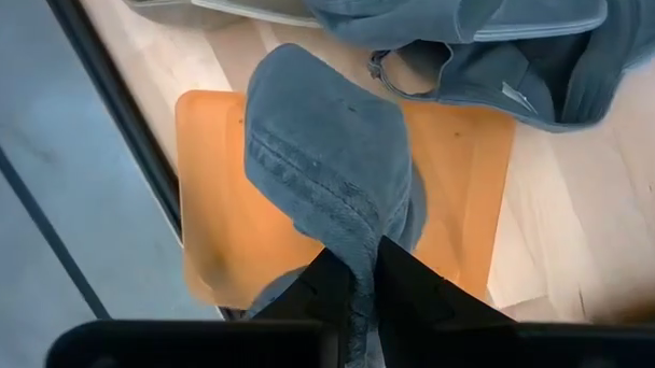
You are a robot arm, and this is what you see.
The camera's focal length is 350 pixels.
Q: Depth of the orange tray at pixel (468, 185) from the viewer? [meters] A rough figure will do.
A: 0.31 m.
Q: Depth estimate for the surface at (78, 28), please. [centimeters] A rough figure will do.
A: 34 cm.
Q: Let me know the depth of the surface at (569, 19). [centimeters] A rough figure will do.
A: 21 cm.
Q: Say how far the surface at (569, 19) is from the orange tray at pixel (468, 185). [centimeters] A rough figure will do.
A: 14 cm.
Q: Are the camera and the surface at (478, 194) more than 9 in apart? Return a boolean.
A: True
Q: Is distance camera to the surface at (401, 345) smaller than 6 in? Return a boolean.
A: True
